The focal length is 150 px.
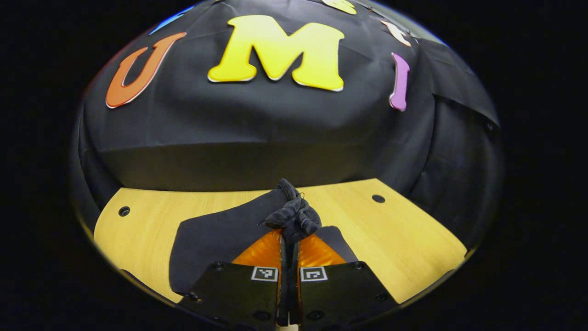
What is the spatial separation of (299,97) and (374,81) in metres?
0.290

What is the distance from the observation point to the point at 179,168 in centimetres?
31.1

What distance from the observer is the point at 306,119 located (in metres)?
0.350

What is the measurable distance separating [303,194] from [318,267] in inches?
14.52

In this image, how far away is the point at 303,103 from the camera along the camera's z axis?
328 mm

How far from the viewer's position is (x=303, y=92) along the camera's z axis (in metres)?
0.317

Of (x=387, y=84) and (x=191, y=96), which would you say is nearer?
(x=191, y=96)

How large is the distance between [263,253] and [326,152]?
1.217 ft

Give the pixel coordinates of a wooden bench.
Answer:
[404,239]

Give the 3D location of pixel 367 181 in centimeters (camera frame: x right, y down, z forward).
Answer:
(30.0, 6.5, 54.0)

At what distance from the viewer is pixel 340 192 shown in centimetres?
46.0

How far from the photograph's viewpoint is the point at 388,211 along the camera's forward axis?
1.212 feet

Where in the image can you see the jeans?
(216, 239)

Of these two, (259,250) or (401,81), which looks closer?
(259,250)

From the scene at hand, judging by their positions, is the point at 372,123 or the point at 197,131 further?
the point at 372,123

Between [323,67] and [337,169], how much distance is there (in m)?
0.359

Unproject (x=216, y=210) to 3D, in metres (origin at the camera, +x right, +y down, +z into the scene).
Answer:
(-0.212, 0.133, 0.349)

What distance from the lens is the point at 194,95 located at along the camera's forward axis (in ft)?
0.767

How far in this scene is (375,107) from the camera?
0.405 metres
